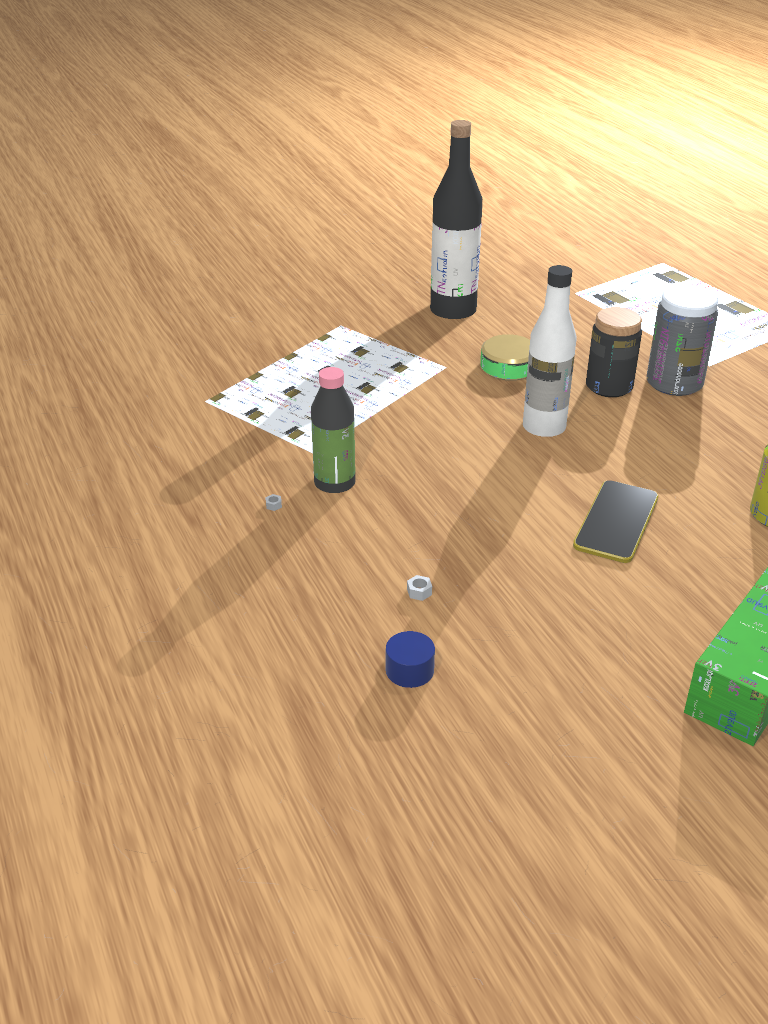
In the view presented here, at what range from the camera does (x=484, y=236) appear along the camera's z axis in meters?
2.052

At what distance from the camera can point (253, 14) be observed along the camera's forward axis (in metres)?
3.357

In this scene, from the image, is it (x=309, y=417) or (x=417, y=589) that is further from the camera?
(x=309, y=417)

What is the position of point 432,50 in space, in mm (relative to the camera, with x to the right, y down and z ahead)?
(133, -1261, 3044)

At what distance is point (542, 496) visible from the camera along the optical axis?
141.0 cm

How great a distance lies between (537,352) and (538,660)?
1.503 ft

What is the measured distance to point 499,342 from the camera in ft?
5.442

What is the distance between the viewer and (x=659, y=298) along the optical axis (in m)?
1.851

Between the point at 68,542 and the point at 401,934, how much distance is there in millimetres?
651

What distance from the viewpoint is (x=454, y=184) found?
167.3 cm

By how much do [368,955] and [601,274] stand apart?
1334 millimetres

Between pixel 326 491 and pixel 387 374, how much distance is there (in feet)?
1.003

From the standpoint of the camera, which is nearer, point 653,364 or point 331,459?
point 331,459

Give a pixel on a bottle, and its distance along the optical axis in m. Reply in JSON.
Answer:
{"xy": [551, 359], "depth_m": 1.447}

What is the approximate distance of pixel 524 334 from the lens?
175.2 centimetres

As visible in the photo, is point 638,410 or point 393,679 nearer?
point 393,679

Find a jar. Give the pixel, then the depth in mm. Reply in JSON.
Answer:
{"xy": [614, 352], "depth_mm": 1551}

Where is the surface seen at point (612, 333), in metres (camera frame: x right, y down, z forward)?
(0.316, -0.247, 1.538)

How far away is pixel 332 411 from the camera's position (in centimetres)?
134.6
